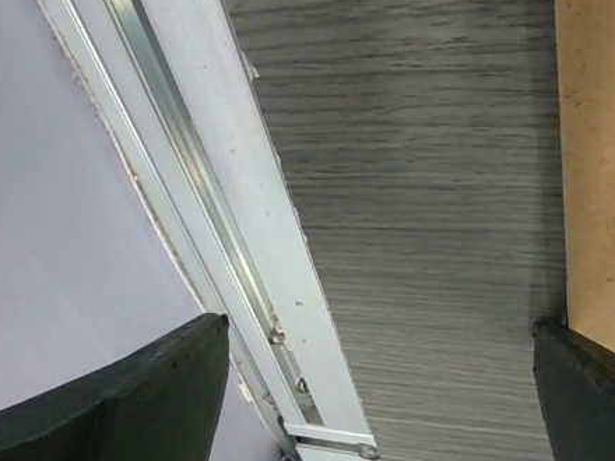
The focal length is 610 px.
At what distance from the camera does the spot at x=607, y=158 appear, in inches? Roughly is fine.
around 4 inches

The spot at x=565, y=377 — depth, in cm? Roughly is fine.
around 12 centimetres

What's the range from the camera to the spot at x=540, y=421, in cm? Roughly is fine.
around 17 centimetres

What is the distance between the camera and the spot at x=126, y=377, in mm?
around 103 millimetres

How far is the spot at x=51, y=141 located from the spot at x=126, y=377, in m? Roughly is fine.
around 0.12 metres

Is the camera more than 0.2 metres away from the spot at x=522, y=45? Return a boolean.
false

